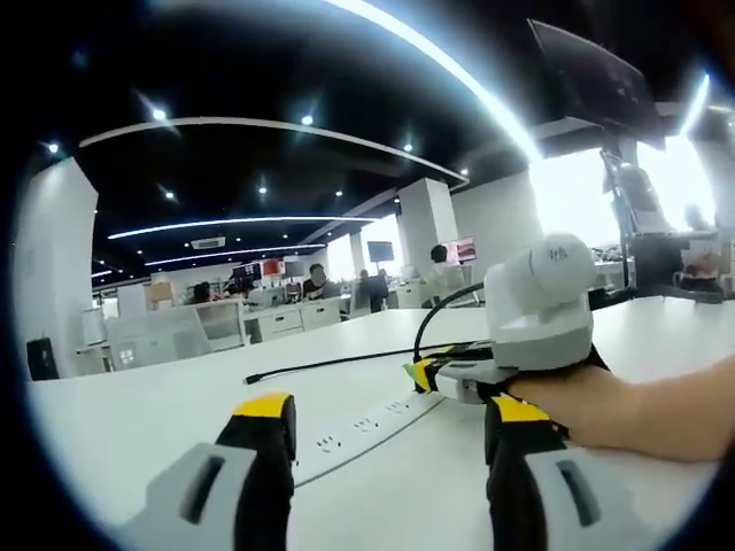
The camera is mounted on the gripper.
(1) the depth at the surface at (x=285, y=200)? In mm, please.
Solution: 4348 mm from the camera.
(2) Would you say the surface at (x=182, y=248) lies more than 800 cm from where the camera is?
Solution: No
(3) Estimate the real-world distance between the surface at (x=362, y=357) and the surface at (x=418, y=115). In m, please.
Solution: ~3.166 m
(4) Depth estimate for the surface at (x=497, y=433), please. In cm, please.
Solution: I'd say 7.5 cm.
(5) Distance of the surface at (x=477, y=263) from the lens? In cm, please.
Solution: Somewhere near 529.8 cm.
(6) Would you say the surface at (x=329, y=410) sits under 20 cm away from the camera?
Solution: No
